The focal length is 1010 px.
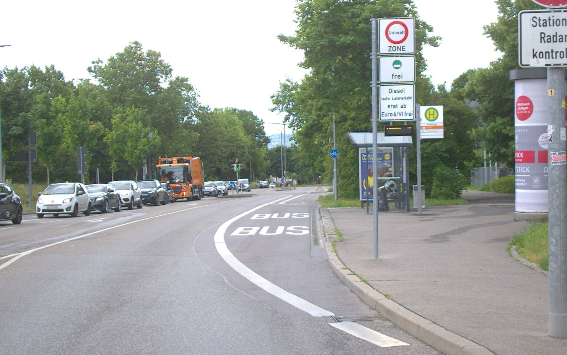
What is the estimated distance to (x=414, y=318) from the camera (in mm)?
9875

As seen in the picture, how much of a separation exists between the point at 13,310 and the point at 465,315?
507 cm

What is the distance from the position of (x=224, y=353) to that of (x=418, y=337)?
1743mm

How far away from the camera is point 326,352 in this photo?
8.76 m

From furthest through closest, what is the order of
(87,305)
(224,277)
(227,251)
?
(227,251)
(224,277)
(87,305)

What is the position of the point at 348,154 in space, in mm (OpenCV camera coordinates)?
(3261, -933, 49619)

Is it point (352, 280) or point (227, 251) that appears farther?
point (227, 251)

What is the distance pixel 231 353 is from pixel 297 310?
2.77m

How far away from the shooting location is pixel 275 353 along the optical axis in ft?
28.6

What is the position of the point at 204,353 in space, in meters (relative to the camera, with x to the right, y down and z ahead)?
(-0.67, 1.54, 8.71)

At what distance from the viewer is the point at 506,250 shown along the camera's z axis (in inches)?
734

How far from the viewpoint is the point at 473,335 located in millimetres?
8682

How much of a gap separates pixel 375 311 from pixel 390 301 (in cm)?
20

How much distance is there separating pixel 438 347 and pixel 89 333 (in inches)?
138

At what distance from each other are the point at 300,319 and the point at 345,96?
31378 millimetres

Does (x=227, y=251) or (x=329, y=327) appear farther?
(x=227, y=251)

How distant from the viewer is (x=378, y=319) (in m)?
10.5

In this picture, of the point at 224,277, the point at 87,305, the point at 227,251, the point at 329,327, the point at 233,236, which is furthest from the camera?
the point at 233,236

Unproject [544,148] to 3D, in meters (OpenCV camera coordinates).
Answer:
(7.06, -0.68, 27.22)

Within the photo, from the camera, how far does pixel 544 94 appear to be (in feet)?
89.1

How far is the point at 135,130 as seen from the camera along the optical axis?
7561 cm

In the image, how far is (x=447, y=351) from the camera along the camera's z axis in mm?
8086

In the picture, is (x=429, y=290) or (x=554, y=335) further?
(x=429, y=290)
